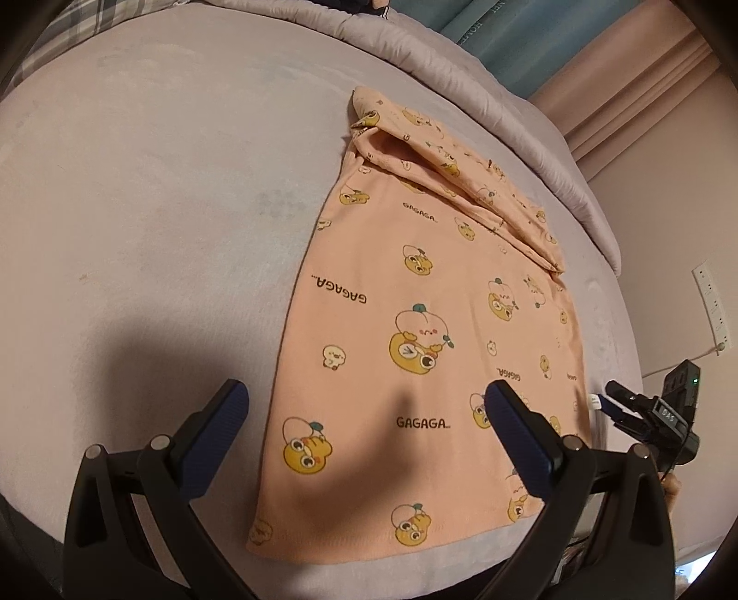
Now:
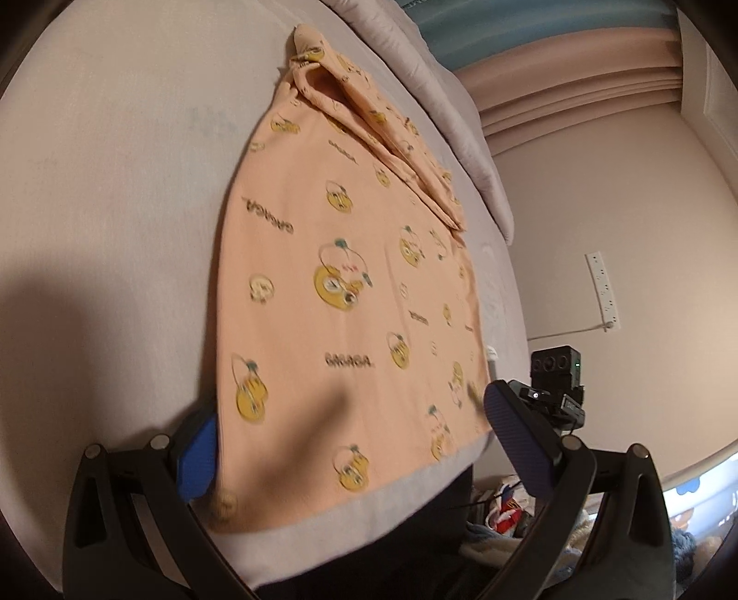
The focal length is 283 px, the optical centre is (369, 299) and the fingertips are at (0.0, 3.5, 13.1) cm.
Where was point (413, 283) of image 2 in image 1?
[503, 338]
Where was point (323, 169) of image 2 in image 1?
[397, 234]
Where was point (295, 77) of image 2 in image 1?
[357, 145]
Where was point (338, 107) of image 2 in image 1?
[409, 166]
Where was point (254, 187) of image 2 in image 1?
[324, 263]
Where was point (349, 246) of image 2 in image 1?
[429, 309]
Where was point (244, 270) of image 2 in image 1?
[315, 341]
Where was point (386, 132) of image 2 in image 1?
[463, 183]
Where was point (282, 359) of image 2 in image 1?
[352, 422]
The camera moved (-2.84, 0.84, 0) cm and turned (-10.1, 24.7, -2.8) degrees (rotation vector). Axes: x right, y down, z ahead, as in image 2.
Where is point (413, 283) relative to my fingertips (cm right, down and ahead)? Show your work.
Match in image 1: (503, 338)
Lens distortion: too large to triangulate
Depth by eye ≈ 25.2 cm
Right of the camera = (x - centre x) * depth / focal length = (413 - 369) * 25.2 / 283 = 3.9 cm
Down from the camera = (y - centre y) * depth / focal length = (283 - 299) * 25.2 / 283 = -1.4 cm
From the fingertips = (right, down, depth) - fingertips = (3.9, -1.4, 25.2) - (0.0, 3.5, 13.1) = (3.9, -4.9, 12.1) cm
Would the fingertips close on that exact spot? no
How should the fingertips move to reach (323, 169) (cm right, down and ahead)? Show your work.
Match in image 1: (397, 234)
Lens distortion: too large to triangulate
Depth by eye ≈ 18.6 cm
Right of the camera ≈ -3.3 cm
Down from the camera ≈ -9.3 cm
From the fingertips = (right, down, depth) - fingertips = (-3.3, -9.3, 18.6) - (0.0, 3.5, 13.1) = (-3.3, -12.8, 5.5) cm
Would the fingertips close on that exact spot? no
